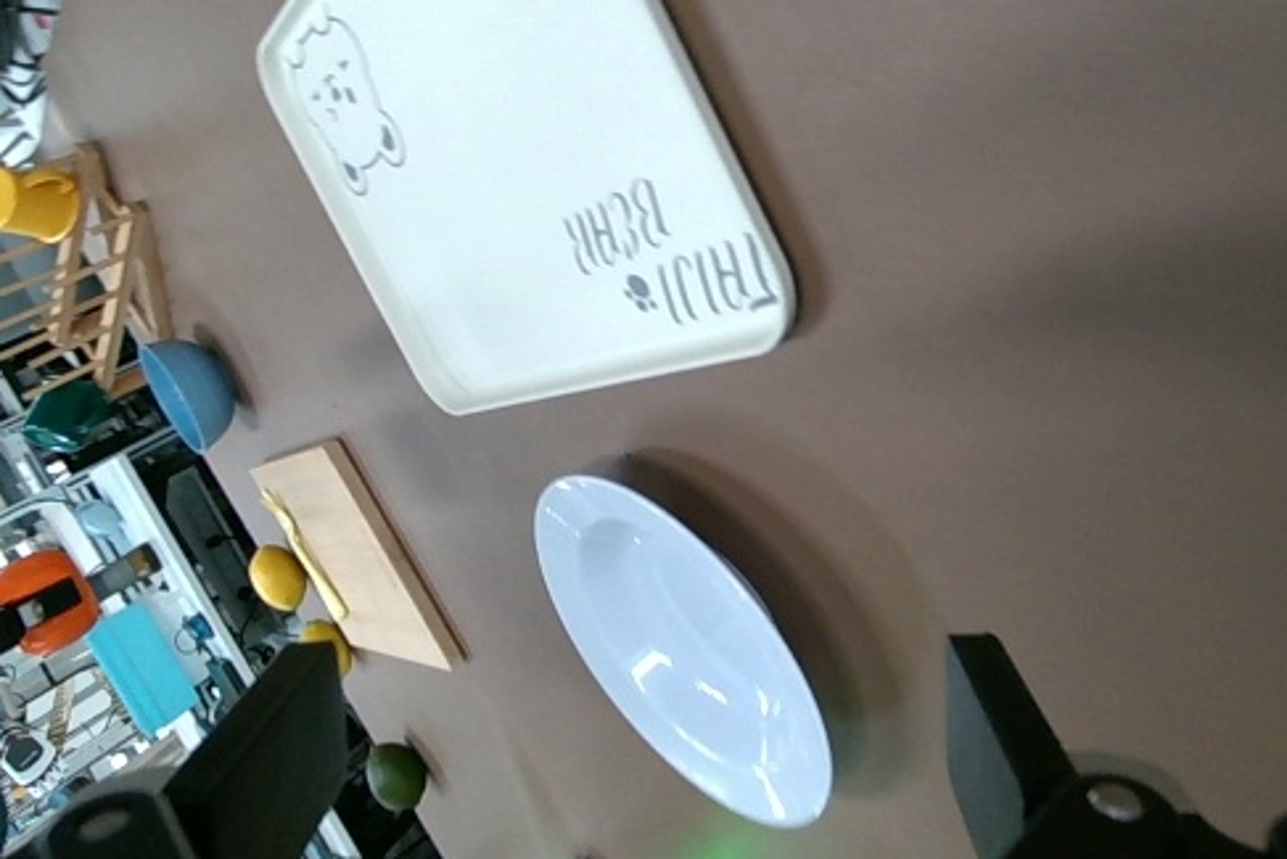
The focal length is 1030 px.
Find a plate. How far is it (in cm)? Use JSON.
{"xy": [669, 630], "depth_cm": 59.4}
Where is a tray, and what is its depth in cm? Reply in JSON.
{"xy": [492, 114], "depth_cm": 50.3}
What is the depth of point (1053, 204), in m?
0.310
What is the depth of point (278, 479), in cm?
109.4
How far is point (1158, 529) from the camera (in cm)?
33.4
